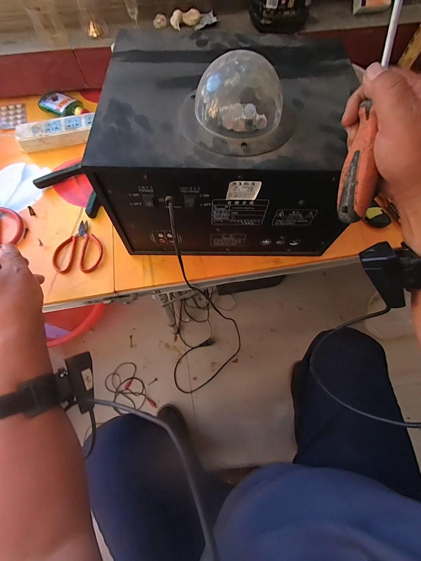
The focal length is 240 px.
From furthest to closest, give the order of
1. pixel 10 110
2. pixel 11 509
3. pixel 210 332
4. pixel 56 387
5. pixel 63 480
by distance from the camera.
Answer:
pixel 210 332
pixel 10 110
pixel 56 387
pixel 63 480
pixel 11 509

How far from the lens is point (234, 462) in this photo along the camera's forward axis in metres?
0.795

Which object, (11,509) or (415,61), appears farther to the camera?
(415,61)

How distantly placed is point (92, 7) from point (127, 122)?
451 mm

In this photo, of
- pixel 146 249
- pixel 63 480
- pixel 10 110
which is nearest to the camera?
pixel 63 480

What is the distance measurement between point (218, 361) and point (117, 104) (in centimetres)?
78.9

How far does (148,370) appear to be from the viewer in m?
0.860

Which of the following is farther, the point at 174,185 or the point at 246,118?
the point at 174,185

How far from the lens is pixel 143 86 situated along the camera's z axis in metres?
0.312

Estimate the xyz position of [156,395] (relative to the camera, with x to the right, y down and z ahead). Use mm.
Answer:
(-182, 392, 825)

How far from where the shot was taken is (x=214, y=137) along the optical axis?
10.60 inches

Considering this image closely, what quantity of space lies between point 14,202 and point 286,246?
1.688 ft

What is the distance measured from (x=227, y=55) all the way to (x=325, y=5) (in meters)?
0.614

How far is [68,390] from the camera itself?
0.290 meters

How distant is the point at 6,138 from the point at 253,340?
2.868 feet

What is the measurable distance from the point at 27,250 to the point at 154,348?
0.564 metres

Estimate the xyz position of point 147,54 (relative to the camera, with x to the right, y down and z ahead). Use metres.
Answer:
(-0.087, -0.314, 0.338)

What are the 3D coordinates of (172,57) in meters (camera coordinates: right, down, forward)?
(-0.053, -0.311, 0.339)

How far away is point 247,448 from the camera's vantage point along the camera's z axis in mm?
805

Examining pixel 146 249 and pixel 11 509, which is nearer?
pixel 11 509

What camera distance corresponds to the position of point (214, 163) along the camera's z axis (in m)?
0.260

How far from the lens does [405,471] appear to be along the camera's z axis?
38.3 cm

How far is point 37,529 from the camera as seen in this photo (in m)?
0.198
